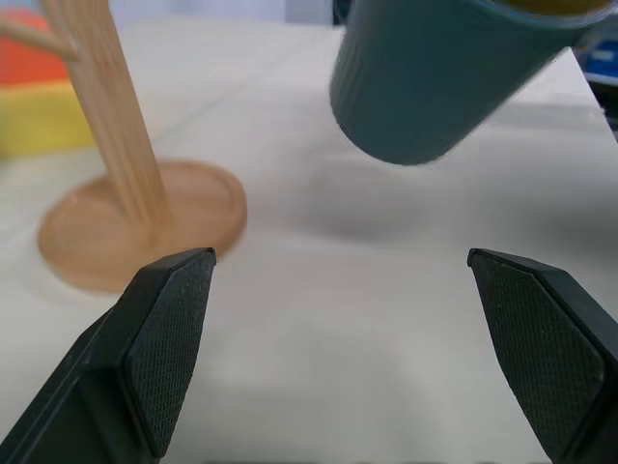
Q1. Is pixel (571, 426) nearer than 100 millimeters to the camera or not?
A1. yes

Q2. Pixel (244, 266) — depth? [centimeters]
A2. about 22.4 centimeters

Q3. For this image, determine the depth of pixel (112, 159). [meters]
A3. about 0.216 meters

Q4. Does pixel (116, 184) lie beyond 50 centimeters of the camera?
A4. no

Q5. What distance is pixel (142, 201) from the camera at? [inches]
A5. about 9.2 inches

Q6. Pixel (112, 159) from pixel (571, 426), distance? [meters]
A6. about 0.230 meters

